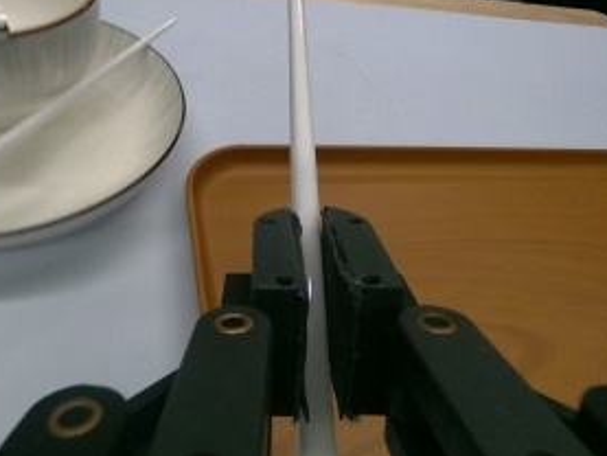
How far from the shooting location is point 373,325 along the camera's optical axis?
7.8 centimetres

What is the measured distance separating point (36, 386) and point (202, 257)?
0.081 m

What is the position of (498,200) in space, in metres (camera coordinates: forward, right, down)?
(0.292, 0.114, -0.016)

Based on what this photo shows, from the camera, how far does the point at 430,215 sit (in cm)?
26.8

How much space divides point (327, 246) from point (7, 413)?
134 mm

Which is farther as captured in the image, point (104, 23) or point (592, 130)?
point (592, 130)

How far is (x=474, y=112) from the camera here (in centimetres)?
35.8

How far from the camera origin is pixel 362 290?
0.076 meters

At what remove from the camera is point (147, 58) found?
262 mm

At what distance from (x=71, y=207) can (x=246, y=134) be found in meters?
0.113

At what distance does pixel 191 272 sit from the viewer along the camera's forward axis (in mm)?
208

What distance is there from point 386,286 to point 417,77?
1.087ft

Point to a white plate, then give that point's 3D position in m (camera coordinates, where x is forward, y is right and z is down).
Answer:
(66, 167), at (0.221, -0.115, -0.029)

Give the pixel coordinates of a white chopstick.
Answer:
(299,123)

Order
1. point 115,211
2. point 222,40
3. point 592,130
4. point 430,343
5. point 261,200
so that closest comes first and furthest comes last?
1. point 430,343
2. point 115,211
3. point 261,200
4. point 222,40
5. point 592,130

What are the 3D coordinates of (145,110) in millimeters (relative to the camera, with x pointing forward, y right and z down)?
(253, -87, -64)

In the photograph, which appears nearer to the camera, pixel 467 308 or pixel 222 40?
pixel 467 308

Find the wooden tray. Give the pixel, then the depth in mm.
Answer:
(498, 231), 273 mm

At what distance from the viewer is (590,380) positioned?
22.1 centimetres

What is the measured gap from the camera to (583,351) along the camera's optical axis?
231 millimetres
